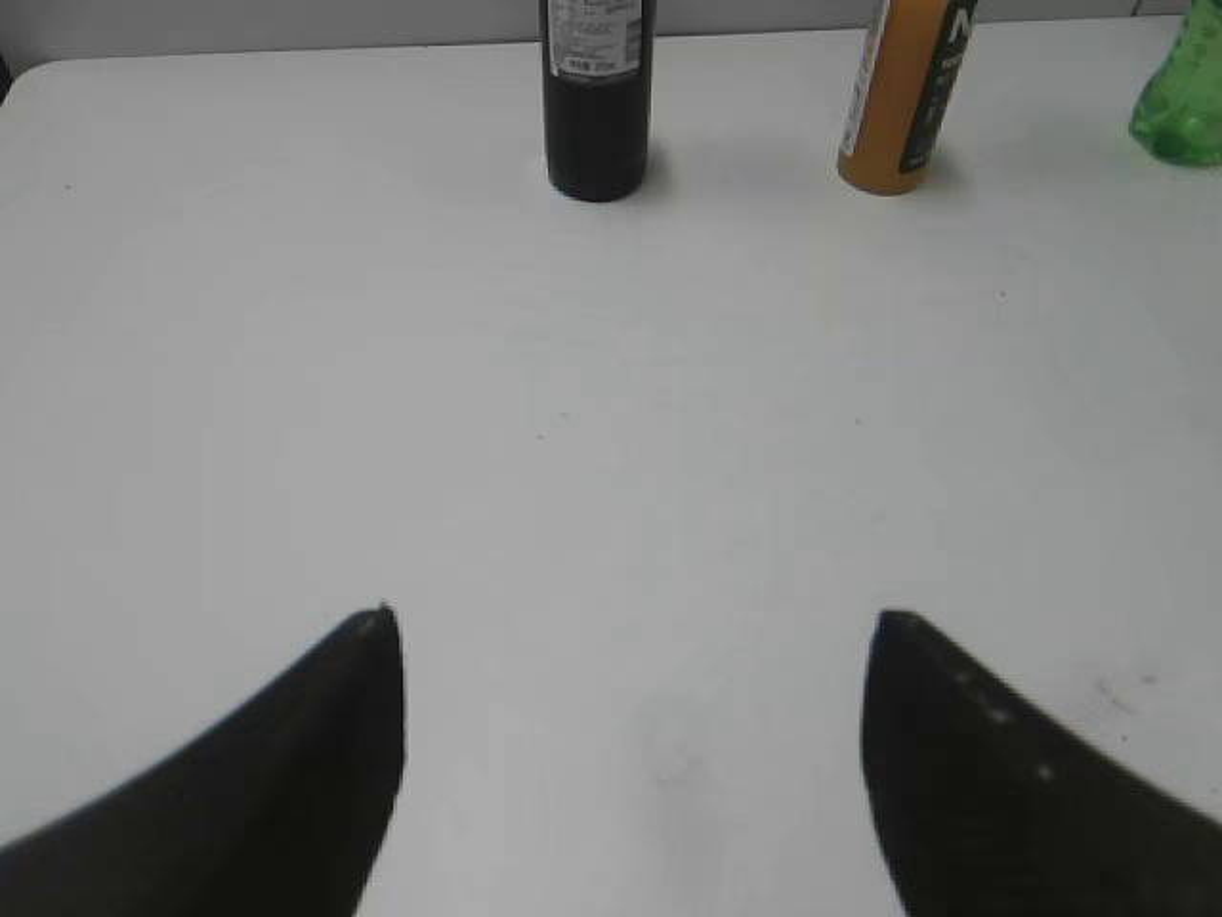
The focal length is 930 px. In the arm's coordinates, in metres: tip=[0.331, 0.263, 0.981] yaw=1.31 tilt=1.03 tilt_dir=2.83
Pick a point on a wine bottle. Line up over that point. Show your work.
Wine bottle: at (602, 98)
Where the gripper would land: below the image
Gap right in the image ≈ 0.004 m
Gap up in the image ≈ 0.413 m
Image right, in the arm's axes = (cos(yaw), sin(yaw)) = (cos(1.31), sin(1.31)) = (0.258, 0.966)
Image up, in the arm's axes = (-sin(yaw), cos(yaw)) = (-0.966, 0.258)
Move = gap right · image right + gap up · image up = 0.004 · (0.258, 0.966) + 0.413 · (-0.966, 0.258) = (-0.398, 0.110) m
New position = tip + move = (0.331, 0.263) + (-0.398, 0.110) = (-0.067, 0.373) m
Distance to move = √((-0.398)² + 0.110²) = 0.413 m
Lined up to begin with (within 0.02 m)? 0.413 ≥ 0.02, so no
